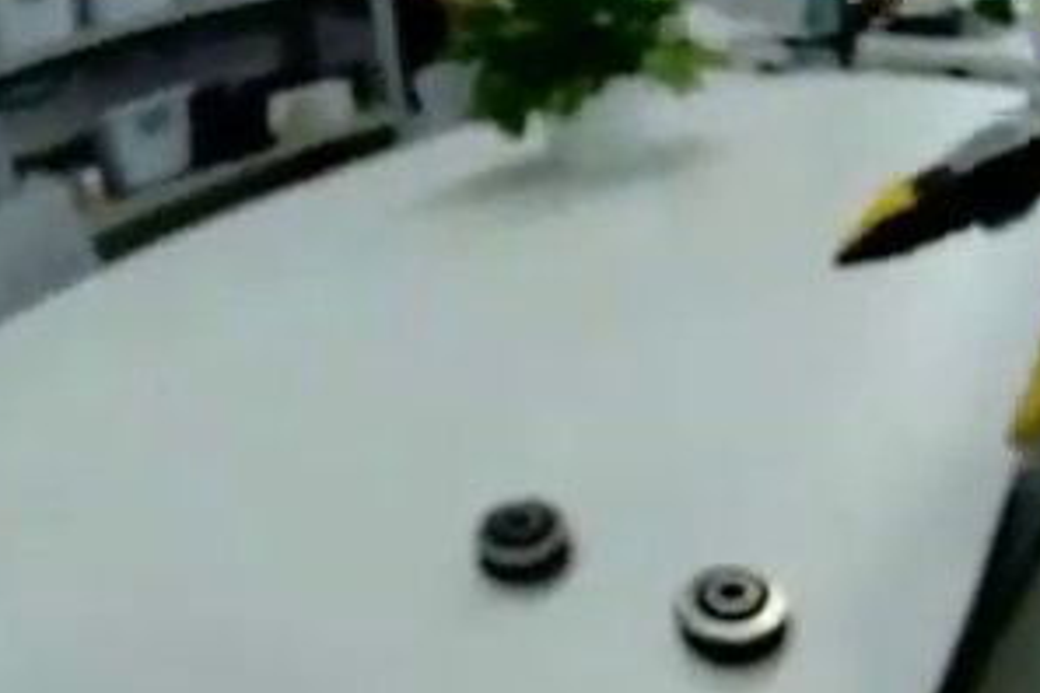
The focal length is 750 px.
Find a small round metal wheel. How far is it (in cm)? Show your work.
Pixel: (730, 614)
Edges: (677, 616), (786, 616)
Span in pixels = 786 - 677 = 109 px
True span ~ 4.1 cm
Distance from the camera = focal length * true span / span in pixels = 750 * 4.1 / 109 = 28.2 cm
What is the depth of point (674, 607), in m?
0.296
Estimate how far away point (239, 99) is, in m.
2.128
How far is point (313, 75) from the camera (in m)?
2.724
